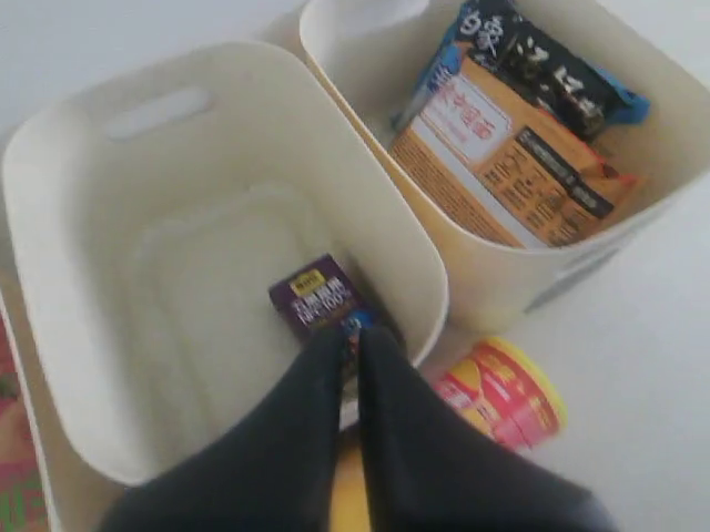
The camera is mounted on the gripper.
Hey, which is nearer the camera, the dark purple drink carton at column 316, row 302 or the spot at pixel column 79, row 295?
The spot at pixel column 79, row 295
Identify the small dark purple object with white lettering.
It is a small carton, probably of a drink.
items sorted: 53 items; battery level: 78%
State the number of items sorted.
53 items have been sorted.
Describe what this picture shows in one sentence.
Two cream-coloured bins stand on a pale surface, one holding a small dark purple carton and the other holding packaged goods, with a pink and yellow item beside them and dark gripper fingers at the bottom edge.
